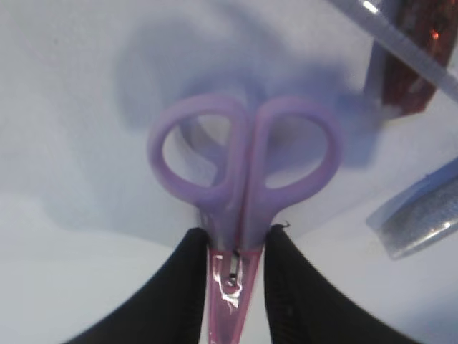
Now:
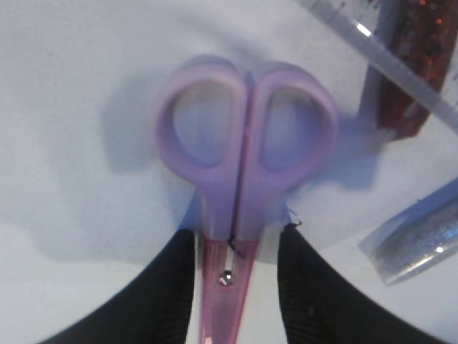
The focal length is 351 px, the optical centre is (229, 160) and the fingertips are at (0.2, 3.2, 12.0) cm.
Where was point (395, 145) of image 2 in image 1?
[401, 120]
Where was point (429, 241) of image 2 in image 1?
[436, 217]
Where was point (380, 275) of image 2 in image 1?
[387, 250]
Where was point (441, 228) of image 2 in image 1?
[448, 204]
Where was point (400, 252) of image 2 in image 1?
[406, 227]
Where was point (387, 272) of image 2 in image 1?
[394, 247]
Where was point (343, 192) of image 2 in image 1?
[349, 170]
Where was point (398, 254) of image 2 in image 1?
[404, 229]
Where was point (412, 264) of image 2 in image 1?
[418, 238]
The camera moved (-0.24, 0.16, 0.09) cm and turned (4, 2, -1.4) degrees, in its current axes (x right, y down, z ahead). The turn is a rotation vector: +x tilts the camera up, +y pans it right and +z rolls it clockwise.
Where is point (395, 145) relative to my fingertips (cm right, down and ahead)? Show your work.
Match in image 1: (401, 120)
Lens distortion: small
Corrected for the turn = (401, 120) rotated by (-4, -2, 1.4) degrees = (386, 149)
Parallax in x = 386 - 395 = -9 px, too small to triangulate
Depth by eye ≈ 10.9 cm
Right of the camera = (x - centre x) · depth / focal length = (395 - 229) · 10.9 / 351 = 5.2 cm
Down from the camera = (y - centre y) · depth / focal length = (145 - 160) · 10.9 / 351 = -0.5 cm
From the fingertips = (right, down, depth) - fingertips = (5.2, -0.5, 10.9) - (0.2, 3.2, 12.0) = (5.0, -3.7, -1.1) cm
Between the fingers? no
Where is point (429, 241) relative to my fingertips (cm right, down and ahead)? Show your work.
Match in image 1: (436, 217)
Lens distortion: small
Corrected for the turn = (436, 217) rotated by (-4, -2, 1.4) degrees = (421, 246)
Parallax in x = 421 - 429 = -8 px, too small to triangulate
Depth by eye ≈ 11.6 cm
Right of the camera = (x - centre x) · depth / focal length = (429 - 229) · 11.6 / 351 = 6.6 cm
Down from the camera = (y - centre y) · depth / focal length = (241 - 160) · 11.6 / 351 = 2.7 cm
From the fingertips = (right, down, depth) - fingertips = (6.6, 2.7, 11.6) - (0.2, 3.2, 12.0) = (6.4, -0.5, -0.4) cm
Between the fingers? no
